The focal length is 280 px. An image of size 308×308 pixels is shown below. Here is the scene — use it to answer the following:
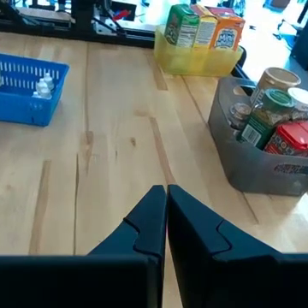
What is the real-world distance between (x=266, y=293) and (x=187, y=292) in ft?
0.147

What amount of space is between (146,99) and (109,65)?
141 mm

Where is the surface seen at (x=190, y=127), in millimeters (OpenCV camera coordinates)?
(64, -48, 494)

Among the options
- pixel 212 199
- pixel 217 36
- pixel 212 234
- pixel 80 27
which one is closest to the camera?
pixel 212 234

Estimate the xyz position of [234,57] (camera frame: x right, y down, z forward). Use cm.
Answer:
(18.2, -22.2, 63.9)

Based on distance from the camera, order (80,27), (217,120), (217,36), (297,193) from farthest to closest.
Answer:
(80,27), (217,36), (217,120), (297,193)

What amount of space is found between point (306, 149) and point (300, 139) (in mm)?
15

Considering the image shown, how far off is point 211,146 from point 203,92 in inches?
6.97

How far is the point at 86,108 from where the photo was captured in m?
0.475

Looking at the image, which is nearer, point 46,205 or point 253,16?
point 46,205

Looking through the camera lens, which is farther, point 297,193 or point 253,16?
point 253,16

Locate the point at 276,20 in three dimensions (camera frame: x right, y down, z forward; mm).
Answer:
(1818, -1984, 4137)

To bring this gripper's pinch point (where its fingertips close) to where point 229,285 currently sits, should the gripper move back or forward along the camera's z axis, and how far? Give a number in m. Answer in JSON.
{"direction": "back", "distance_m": 0.058}

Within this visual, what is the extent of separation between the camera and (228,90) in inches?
18.83

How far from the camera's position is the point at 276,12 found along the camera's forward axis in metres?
4.359

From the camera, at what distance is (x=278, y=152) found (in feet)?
1.275

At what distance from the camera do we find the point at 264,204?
1.286 feet

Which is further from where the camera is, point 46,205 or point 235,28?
point 235,28

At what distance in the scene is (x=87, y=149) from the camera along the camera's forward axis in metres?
0.402

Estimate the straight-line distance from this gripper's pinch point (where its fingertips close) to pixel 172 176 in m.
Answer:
0.289

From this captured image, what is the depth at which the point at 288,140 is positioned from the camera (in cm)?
37.3

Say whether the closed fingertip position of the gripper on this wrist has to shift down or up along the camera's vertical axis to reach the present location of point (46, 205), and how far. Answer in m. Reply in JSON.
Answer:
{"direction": "down", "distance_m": 0.043}

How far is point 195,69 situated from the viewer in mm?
632

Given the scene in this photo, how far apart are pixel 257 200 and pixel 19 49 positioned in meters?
0.555

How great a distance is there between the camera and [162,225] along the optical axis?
72 millimetres

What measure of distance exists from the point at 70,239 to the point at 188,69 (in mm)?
466

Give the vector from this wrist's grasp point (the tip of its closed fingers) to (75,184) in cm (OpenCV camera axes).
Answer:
(-10.7, 2.1, 24.3)
